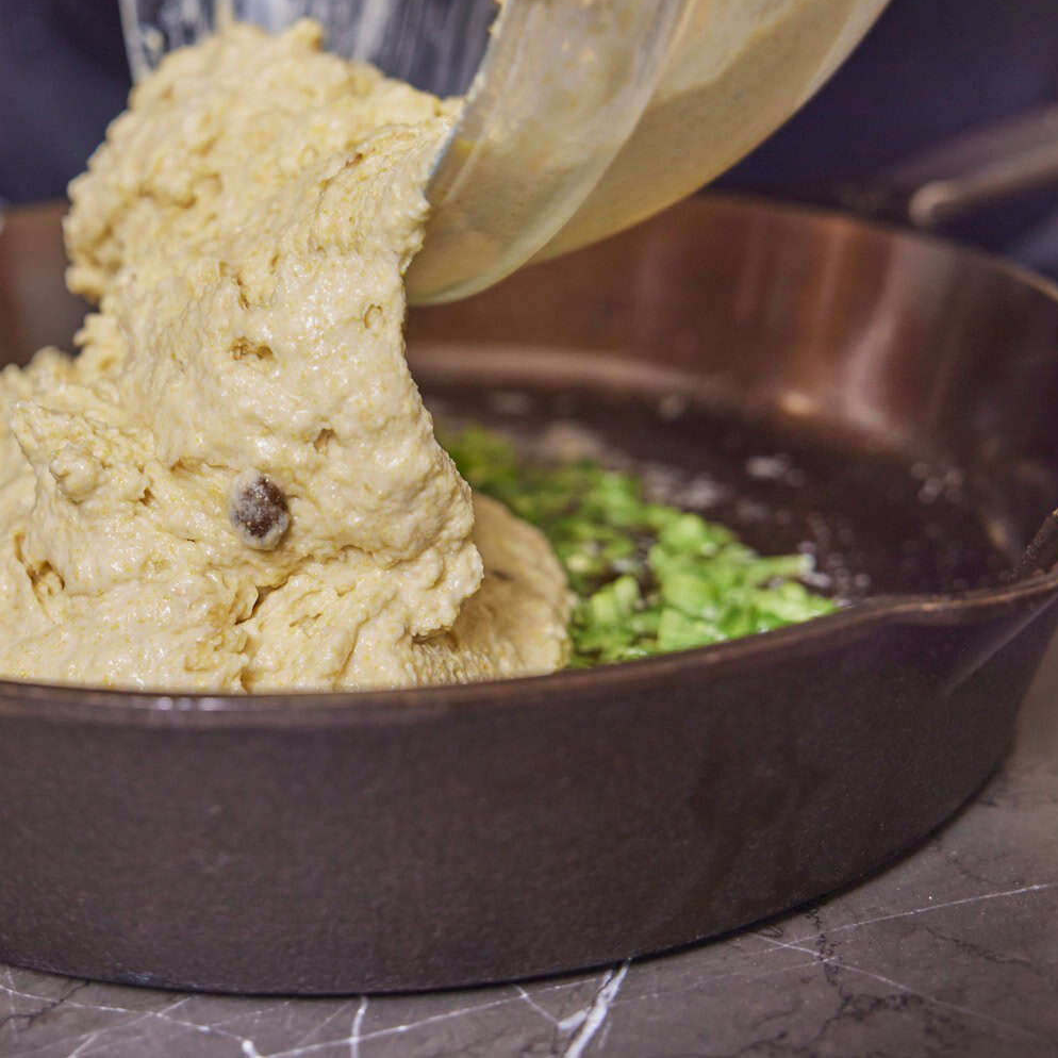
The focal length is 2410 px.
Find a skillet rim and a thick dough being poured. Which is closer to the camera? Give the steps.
Skillet rim: pixel (383, 700), depth ≈ 40.6 cm
Thick dough being poured: pixel (225, 419), depth ≈ 49.2 cm
Compare the depths: 40.6 < 49.2
Closer: skillet rim
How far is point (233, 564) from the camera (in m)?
0.501
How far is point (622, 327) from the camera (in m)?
0.730
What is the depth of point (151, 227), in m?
0.566
